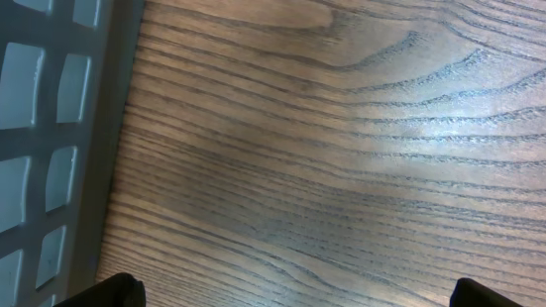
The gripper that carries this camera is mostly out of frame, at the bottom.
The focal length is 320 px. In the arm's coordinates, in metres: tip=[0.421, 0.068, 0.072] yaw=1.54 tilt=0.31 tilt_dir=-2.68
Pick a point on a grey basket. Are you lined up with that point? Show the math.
Grey basket: pixel (54, 45)
Spot straight below the gripper: (312, 217)
Error right in the image ≈ -0.080 m
Error up in the image ≈ 0.074 m
Image right, in the arm's axes = (cos(yaw), sin(yaw)) = (cos(1.54), sin(1.54)) = (0.031, 1.000)
Image up, in the arm's axes = (-sin(yaw), cos(yaw)) = (-1.000, 0.031)
Move = error right × image right + error up × image up = -0.080 × (0.031, 1.000) + 0.074 × (-1.000, 0.031) = (-0.076, -0.078) m
Goal = tip + move = (0.421, 0.068) + (-0.076, -0.078) = (0.345, -0.010) m
Distance to move = √((-0.076)² + (-0.078)²) = 0.109 m
Lined up (within 0.02 m)? 0.109 ≥ 0.02, so no
